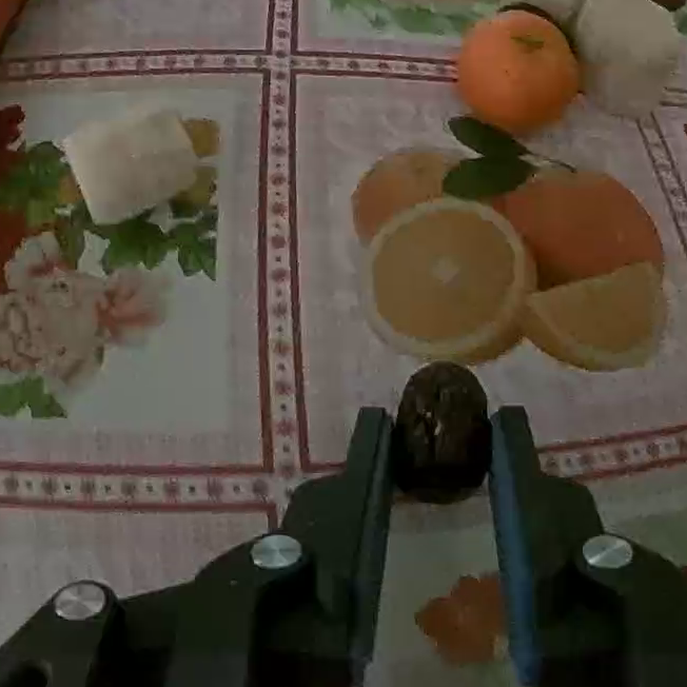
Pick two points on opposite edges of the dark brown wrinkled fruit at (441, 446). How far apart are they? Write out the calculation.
Real size ≈ 2.6 cm
Opposite edges: (441, 362), (441, 503)
Size in pixels = 503 - 362 = 141 px
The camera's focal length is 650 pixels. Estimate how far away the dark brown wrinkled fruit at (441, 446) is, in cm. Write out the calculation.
Distance from the camera = focal length * real size / size in pixels = 650 * 2.6 / 141 = 12.0 cm
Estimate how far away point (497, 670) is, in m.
0.12
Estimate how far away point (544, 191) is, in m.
0.18
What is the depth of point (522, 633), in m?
0.07
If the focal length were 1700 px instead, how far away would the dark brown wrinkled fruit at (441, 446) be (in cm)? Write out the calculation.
Distance from the camera = focal length * real size / size in pixels = 1700 * 2.6 / 141 = 31.3 cm
